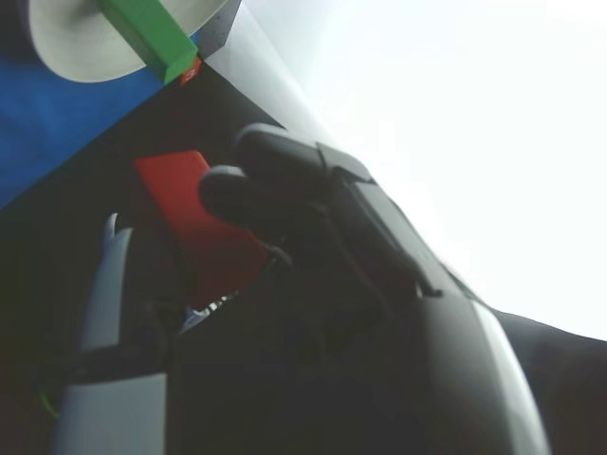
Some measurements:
the spot at pixel (433, 151) distance from lens - 43.8 cm
distance camera to the spot at pixel (424, 81) - 35.8 cm
spatial distance the spot at pixel (34, 26) to the spot at pixel (424, 81) - 34.2 cm
